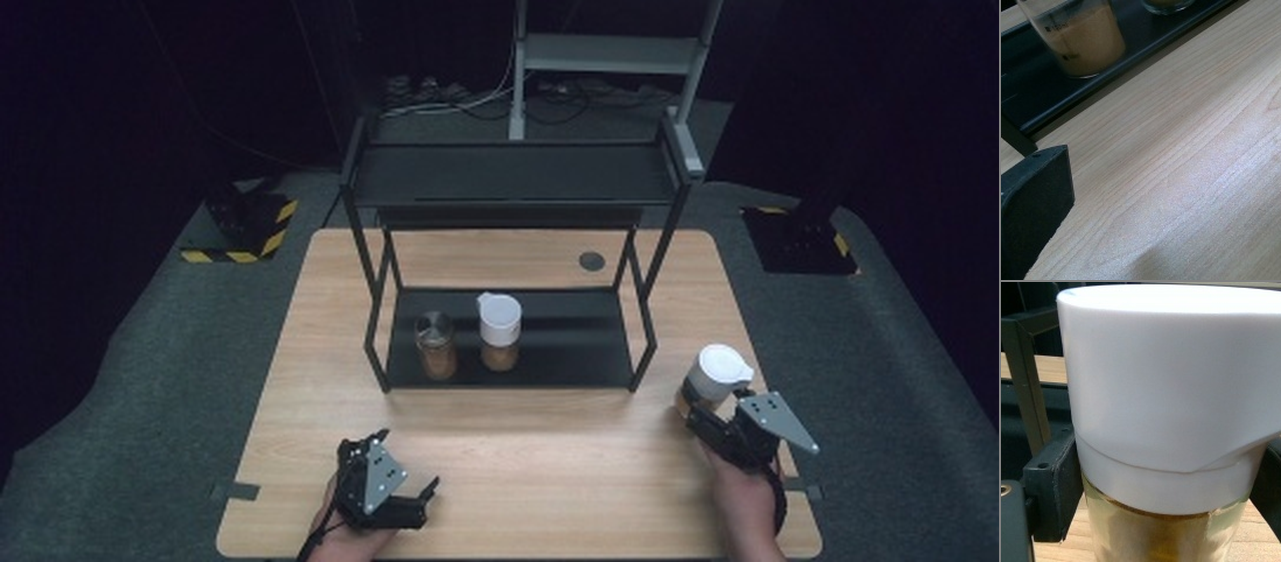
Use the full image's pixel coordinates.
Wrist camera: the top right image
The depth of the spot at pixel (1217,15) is 292 mm.
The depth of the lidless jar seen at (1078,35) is 237 mm.
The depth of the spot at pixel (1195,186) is 165 mm.
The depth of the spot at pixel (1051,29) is 233 mm.
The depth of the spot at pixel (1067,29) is 232 mm.
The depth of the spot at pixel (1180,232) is 149 mm.
